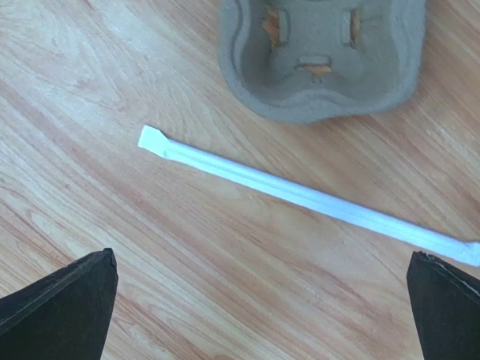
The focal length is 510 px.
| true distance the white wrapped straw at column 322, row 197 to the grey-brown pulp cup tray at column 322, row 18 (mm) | 105 |
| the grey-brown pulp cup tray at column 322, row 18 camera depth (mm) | 298 |
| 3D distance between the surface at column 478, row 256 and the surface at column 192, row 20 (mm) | 226 |
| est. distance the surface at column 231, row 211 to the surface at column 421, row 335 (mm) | 192 |
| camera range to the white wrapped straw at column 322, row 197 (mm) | 310 |
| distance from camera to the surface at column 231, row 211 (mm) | 318 |
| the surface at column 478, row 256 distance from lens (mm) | 307 |
